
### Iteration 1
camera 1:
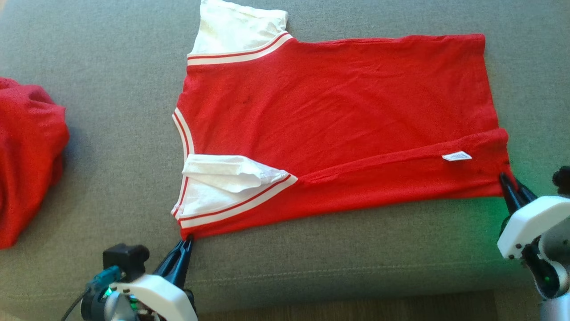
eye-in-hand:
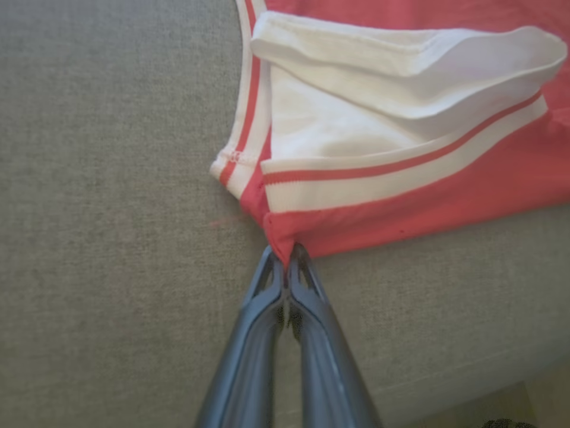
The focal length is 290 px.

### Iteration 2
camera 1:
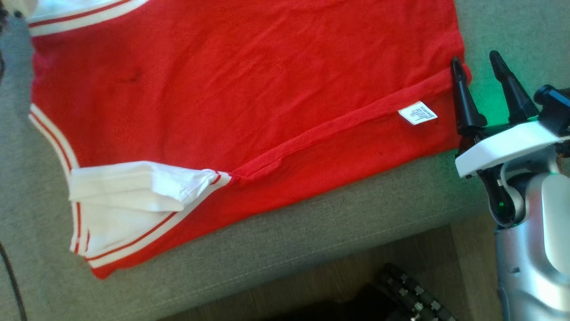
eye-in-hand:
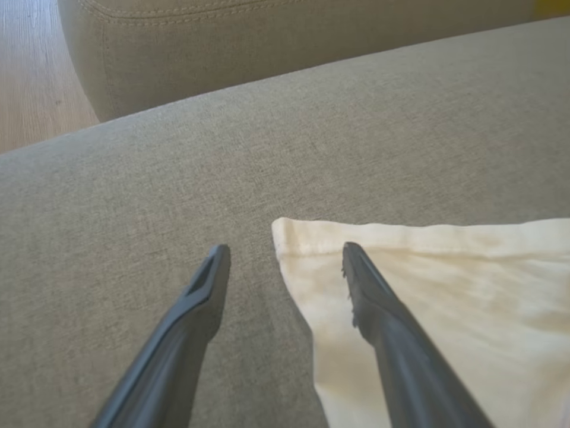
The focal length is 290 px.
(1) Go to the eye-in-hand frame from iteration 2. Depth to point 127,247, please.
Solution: 125 mm
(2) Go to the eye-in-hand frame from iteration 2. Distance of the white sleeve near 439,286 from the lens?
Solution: 122 mm
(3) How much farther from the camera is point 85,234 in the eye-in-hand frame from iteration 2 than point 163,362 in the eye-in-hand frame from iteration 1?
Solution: 26 mm
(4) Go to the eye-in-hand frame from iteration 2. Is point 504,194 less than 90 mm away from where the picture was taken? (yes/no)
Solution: no
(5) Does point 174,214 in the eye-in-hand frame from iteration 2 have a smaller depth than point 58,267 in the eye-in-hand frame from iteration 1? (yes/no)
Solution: no
